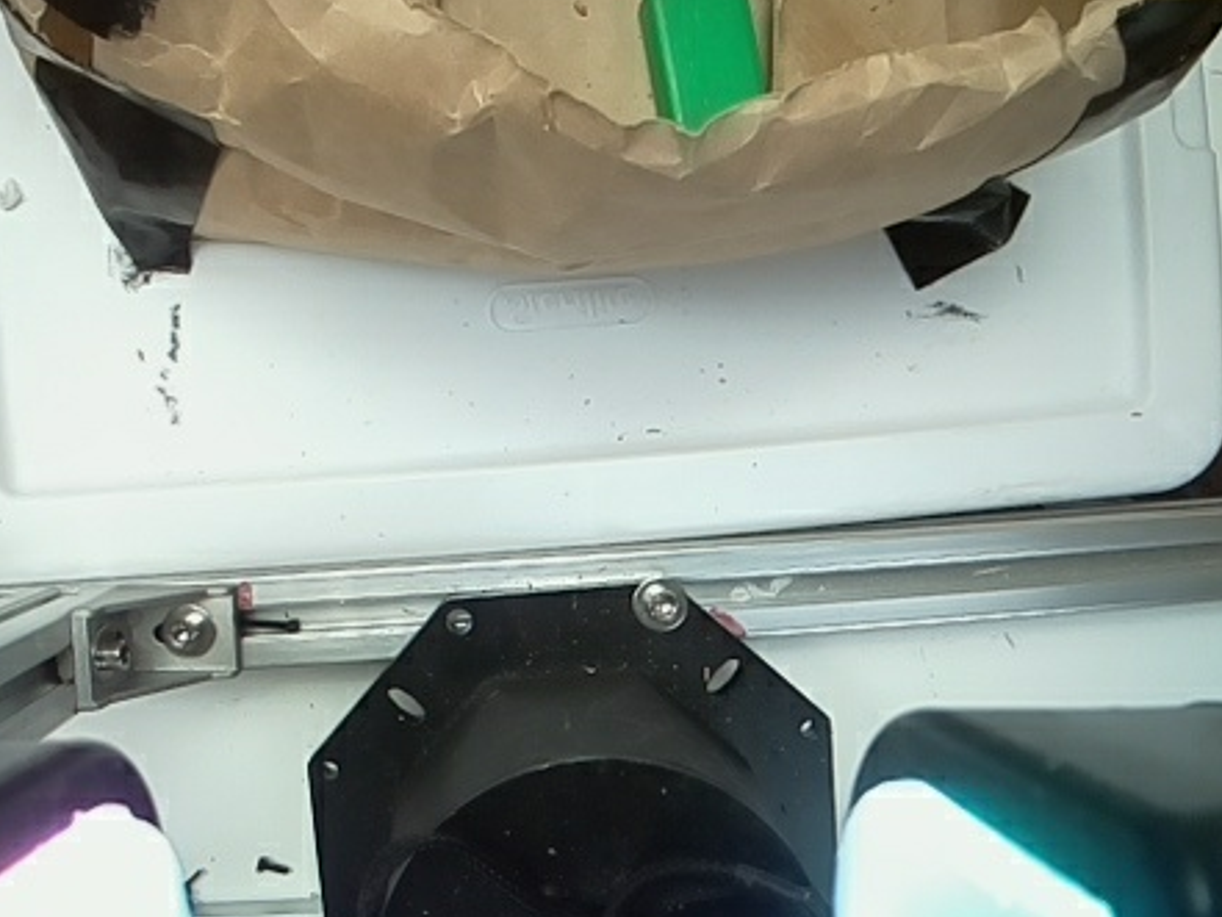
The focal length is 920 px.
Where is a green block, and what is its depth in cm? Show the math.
Pixel: (705, 62)
Endpoints: (651, 64), (756, 41)
Span in pixels = sqrt((756 - 651)**2 + (64 - 41)**2) = 107 px
Physical span ~ 3.1 cm
Distance = focal length * physical span / span in pixels = 920 * 3.1 / 107 = 26.7 cm
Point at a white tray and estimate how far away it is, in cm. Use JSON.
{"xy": [267, 408], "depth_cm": 28.5}
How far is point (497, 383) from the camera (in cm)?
28.2
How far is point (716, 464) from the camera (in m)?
0.278
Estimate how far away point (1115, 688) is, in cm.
27.1
